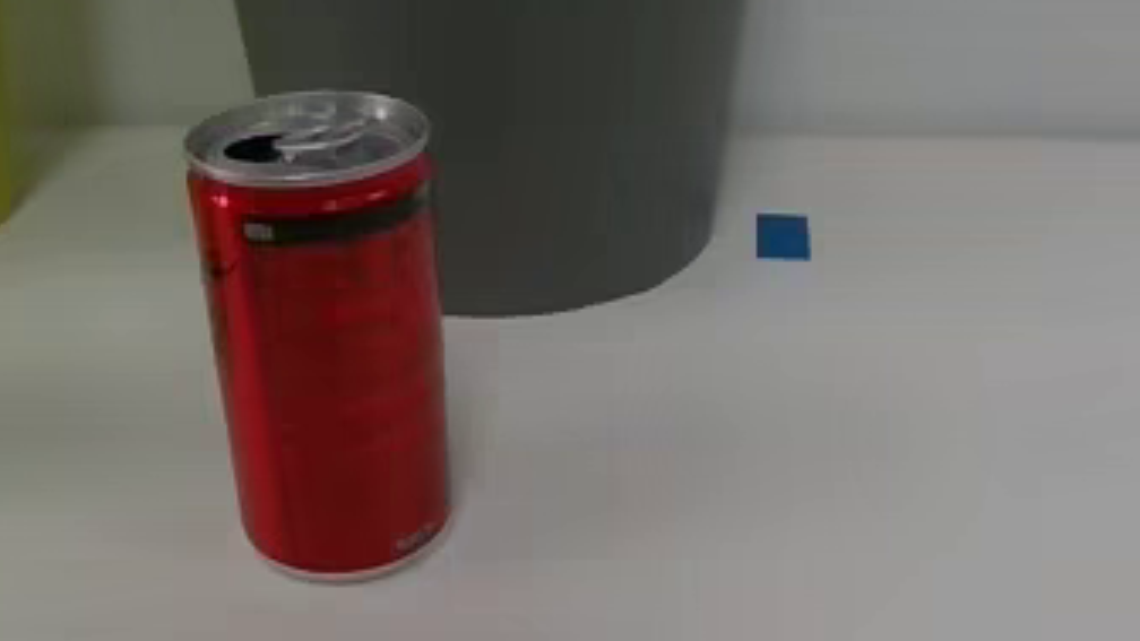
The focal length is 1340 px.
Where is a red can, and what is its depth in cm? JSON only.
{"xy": [317, 249], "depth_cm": 27.4}
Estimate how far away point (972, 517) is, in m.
0.335
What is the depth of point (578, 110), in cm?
40.2
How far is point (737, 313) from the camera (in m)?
0.432
